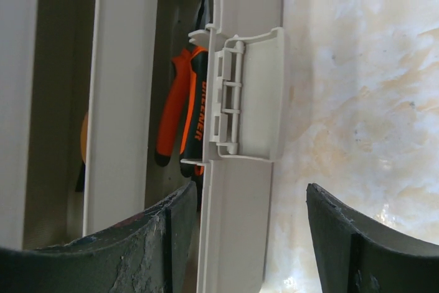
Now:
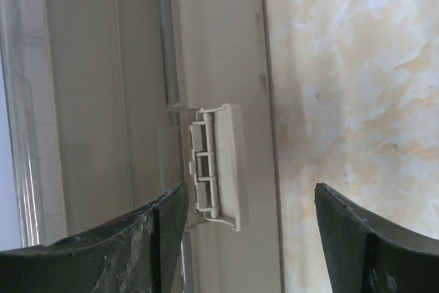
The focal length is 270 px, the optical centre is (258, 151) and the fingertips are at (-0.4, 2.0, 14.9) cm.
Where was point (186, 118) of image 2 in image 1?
[214, 43]
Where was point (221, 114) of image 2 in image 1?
[258, 44]
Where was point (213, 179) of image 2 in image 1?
[236, 113]
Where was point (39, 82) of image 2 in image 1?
out of view
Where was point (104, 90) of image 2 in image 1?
out of view
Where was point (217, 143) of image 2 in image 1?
[246, 75]
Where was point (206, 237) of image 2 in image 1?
[217, 176]
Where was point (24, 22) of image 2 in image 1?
out of view
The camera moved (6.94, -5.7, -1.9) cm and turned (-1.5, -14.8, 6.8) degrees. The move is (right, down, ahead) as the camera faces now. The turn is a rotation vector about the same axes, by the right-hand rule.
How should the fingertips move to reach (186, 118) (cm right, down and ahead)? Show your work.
Match in image 1: (214, 43)
Lens distortion: small
With the camera's turn undone = (214, 43) rotated by (1.5, 14.8, -6.8) degrees = (271, 38)
Parallax in x = 271 - 186 = 85 px
Pixels from centre = 271 - 258 = 13 px
Depth = (focal length × move right - pixels from centre × move ahead) / parallax = (270 × 6.94 - 13 × (-1.9)) / 85 = (1873.8 - (-24.7)) / 85 = 1898.5 / 85 = 22.3 cm
Right of the camera = (x - centre x) × depth / focal length = (186 - 258) × 22.3 / 270 = -5.9 cm
Down from the camera = (y - centre y) × depth / focal length = (118 - 151) × 22.3 / 270 = -2.7 cm
From the fingertips = (right, down, depth) - fingertips = (-5.9, -2.7, 22.3) - (-0.4, 2.0, 14.9) = (-5.5, -4.7, 7.4) cm
Between the fingers? no
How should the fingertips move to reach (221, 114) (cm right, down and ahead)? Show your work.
Match in image 1: (258, 44)
Lens distortion: small
With the camera's turn undone = (258, 44) rotated by (1.5, 14.8, -6.8) degrees = (316, 29)
Parallax in x = 316 - 221 = 95 px
Pixels from centre = 316 - 258 = 58 px
Depth = (focal length × move right - pixels from centre × move ahead) / parallax = (270 × 6.94 - 58 × (-1.9)) / 95 = (1873.8 - (-110.2)) / 95 = 1984 / 95 = 20.9 cm
Right of the camera = (x - centre x) × depth / focal length = (221 - 258) × 20.9 / 270 = -2.9 cm
Down from the camera = (y - centre y) × depth / focal length = (114 - 151) × 20.9 / 270 = -2.9 cm
From the fingertips = (right, down, depth) - fingertips = (-2.9, -2.9, 20.9) - (-0.4, 2.0, 14.9) = (-2.5, -4.9, 6.0) cm
Between the fingers? no
